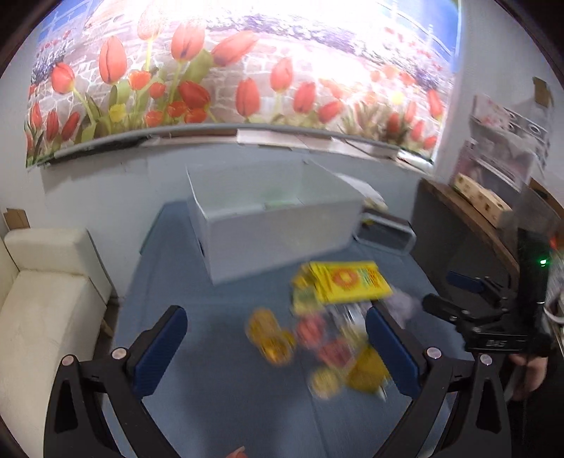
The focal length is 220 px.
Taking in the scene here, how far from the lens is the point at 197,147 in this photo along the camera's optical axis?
0.502 meters

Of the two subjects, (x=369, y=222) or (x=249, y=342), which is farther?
(x=369, y=222)

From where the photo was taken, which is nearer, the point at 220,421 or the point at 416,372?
the point at 416,372

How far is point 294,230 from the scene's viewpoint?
13.03 inches

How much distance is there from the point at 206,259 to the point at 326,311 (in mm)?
194

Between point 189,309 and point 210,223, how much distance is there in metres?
0.128

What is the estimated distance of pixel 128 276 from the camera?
72.7 cm

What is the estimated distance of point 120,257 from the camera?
2.174ft

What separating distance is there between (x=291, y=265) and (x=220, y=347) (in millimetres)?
189

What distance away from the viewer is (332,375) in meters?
0.228

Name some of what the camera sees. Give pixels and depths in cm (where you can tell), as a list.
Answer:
- white open-topped cardboard box [282,226]: 31.1 cm
- cream leather sofa [39,299]
- dark wooden shelf [469,215]
- grey plastic basket [386,234]: 43.0 cm

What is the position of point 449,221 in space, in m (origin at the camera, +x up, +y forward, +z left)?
(0.115, 0.852, -0.881)

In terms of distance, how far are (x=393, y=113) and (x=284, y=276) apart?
24.45 inches

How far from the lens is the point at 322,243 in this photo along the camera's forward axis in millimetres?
389

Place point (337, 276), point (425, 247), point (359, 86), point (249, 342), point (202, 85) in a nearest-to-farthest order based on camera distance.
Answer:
point (249, 342) < point (337, 276) < point (202, 85) < point (359, 86) < point (425, 247)

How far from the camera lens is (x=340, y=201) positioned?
13.36 inches

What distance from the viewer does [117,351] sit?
0.060 meters

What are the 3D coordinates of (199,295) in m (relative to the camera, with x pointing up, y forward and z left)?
(-0.076, 0.299, 0.116)
